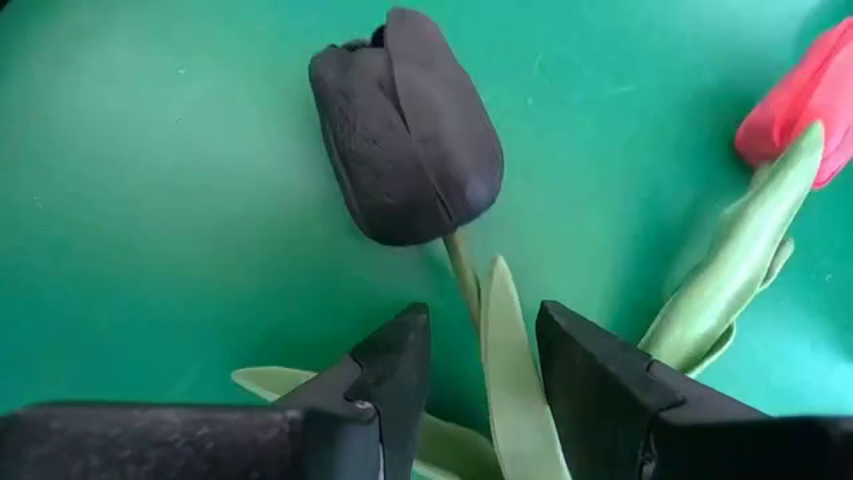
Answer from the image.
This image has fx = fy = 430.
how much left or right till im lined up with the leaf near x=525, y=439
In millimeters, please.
11 mm to the right
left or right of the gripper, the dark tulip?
Left
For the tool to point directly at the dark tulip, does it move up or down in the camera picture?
Up
